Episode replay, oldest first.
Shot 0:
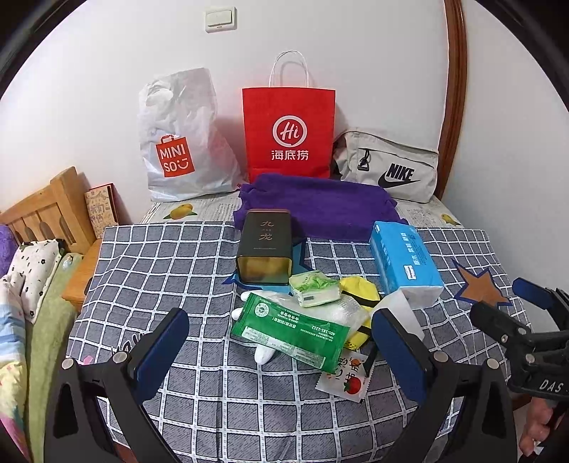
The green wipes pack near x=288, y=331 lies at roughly 232 mm from the camera.
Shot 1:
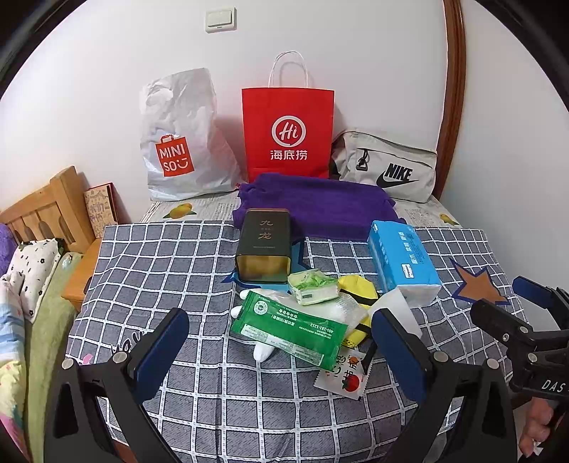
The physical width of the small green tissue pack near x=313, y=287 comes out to 60 mm.
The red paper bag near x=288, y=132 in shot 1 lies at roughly 495 mm from the camera.
